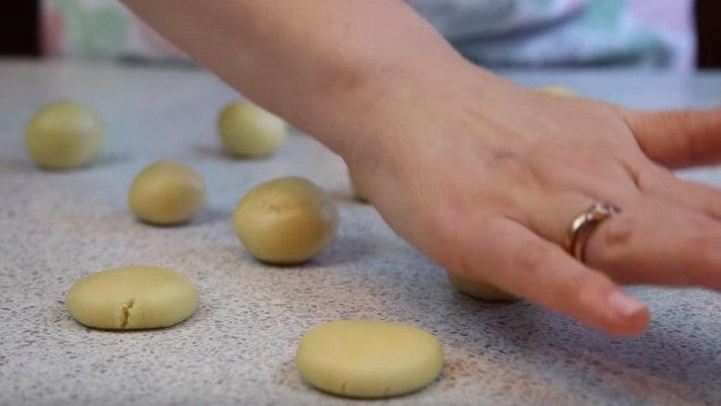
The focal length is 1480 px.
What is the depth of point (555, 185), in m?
0.451
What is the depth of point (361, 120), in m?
0.487
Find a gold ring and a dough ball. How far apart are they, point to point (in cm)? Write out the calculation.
Gold ring: pixel (587, 226), depth ~ 43.8 cm
Dough ball: pixel (368, 359), depth ~ 42.0 cm
Gap across the image ~ 7.5 cm
Depth gap = 43.8 - 42.0 = 1.8 cm
Straight-line distance = sqrt(gap across the image**2 + depth gap**2) = sqrt(7.5**2 + 1.8**2) = 7.7 cm
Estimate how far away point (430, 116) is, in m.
0.475
